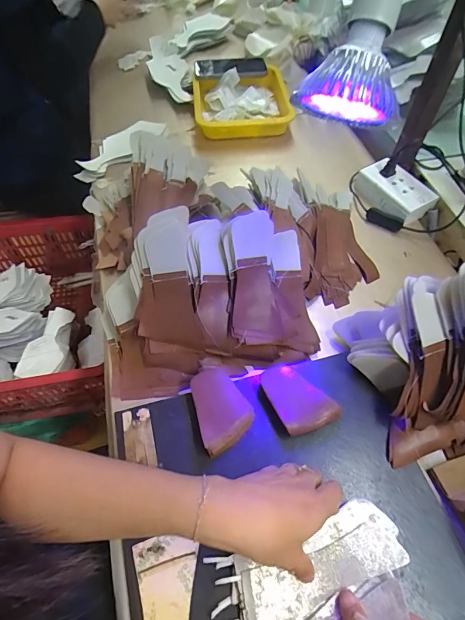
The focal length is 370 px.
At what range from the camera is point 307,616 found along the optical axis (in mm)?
318

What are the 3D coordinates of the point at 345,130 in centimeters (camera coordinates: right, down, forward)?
(22.5, -35.5, 73.5)

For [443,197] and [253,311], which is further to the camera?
[443,197]

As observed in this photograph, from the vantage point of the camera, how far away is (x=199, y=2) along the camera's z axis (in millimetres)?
1121

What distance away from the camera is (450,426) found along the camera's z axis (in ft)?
1.31

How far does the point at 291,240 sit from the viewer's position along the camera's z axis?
0.49 m

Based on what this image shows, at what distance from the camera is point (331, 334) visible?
1.665 ft

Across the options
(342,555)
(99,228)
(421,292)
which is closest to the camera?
(342,555)

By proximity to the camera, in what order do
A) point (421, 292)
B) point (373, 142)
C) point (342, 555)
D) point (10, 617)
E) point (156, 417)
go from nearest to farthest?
point (10, 617)
point (342, 555)
point (421, 292)
point (156, 417)
point (373, 142)

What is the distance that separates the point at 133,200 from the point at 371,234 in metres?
0.38

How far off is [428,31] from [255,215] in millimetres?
628

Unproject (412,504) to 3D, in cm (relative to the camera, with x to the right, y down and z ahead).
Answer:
(18.2, 19.6, 37.3)

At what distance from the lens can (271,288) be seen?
45.5 cm

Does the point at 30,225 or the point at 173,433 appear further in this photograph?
the point at 30,225

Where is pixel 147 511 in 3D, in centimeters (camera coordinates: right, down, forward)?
(-6.3, 14.9, 27.3)

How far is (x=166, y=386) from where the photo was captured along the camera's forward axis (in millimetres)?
457

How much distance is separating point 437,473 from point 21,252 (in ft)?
3.15

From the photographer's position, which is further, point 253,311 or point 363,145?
point 363,145

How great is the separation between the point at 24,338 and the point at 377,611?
79.3 centimetres

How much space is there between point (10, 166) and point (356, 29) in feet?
2.51

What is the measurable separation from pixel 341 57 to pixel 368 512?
0.40 meters

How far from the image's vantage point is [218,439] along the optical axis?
0.39m

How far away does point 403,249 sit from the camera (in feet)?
1.95
